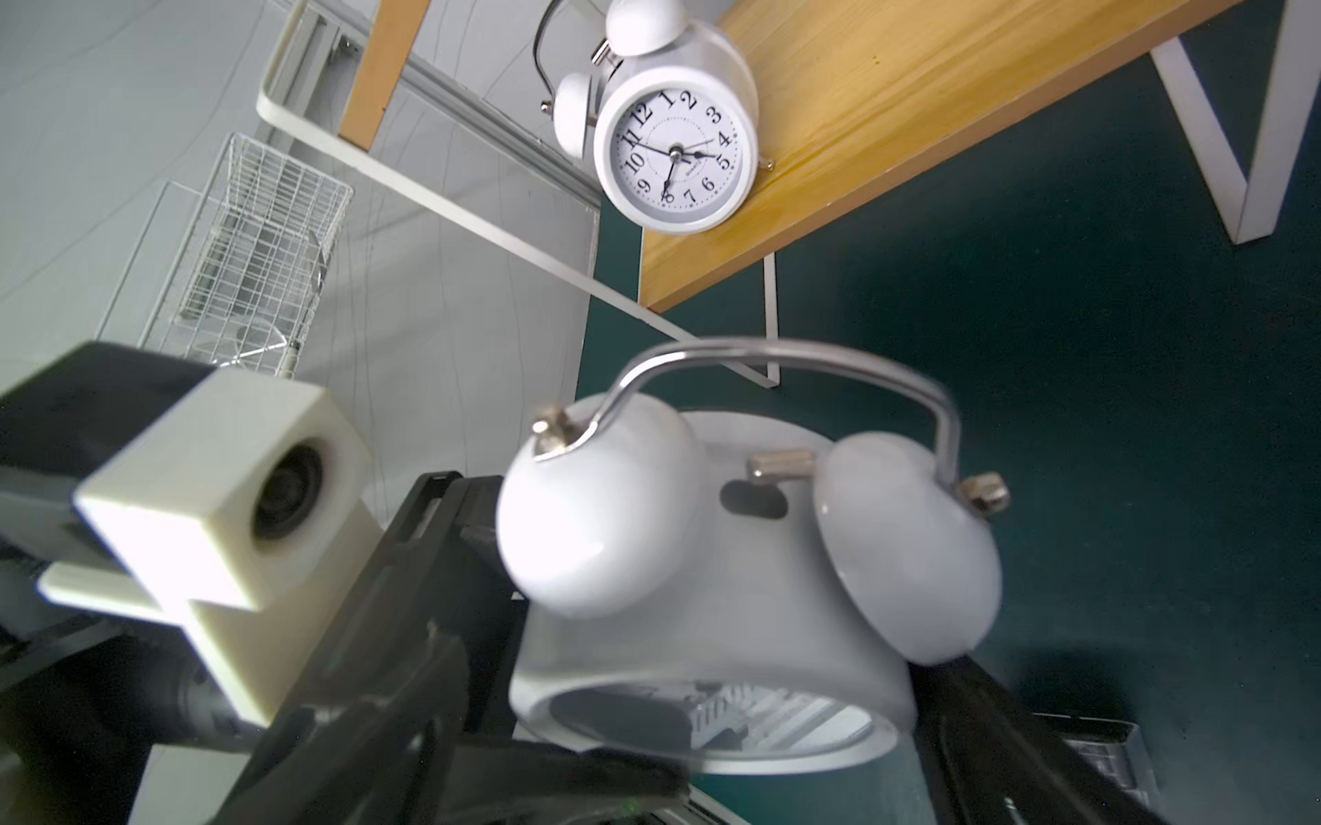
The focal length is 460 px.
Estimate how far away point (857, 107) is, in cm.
22.2
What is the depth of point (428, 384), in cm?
59.7
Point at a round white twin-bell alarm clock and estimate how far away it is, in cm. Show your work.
Pixel: (740, 565)
Endpoints: (498, 542), (1000, 570)
Span in the image = sqrt((1000 - 498)**2 + (570 - 542)**2) = 503 px
Real span ~ 7.9 cm
Depth = focal length * real span / span in the image = 460 * 7.9 / 503 = 7.2 cm
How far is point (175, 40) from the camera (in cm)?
48.0
